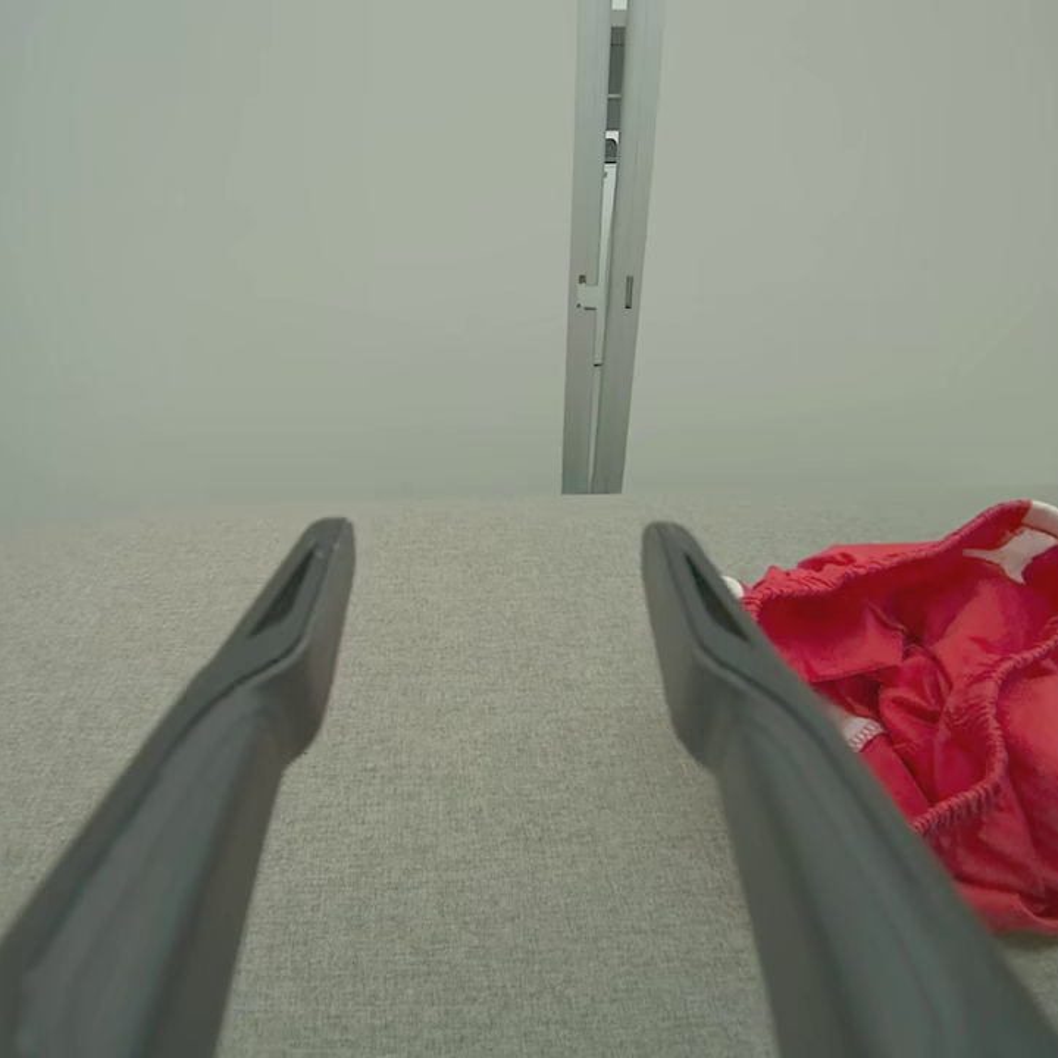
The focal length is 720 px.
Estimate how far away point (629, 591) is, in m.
0.41
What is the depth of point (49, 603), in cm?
42.9
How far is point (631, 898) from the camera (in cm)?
24.5
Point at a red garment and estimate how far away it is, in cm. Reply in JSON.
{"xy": [935, 634], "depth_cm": 29.9}
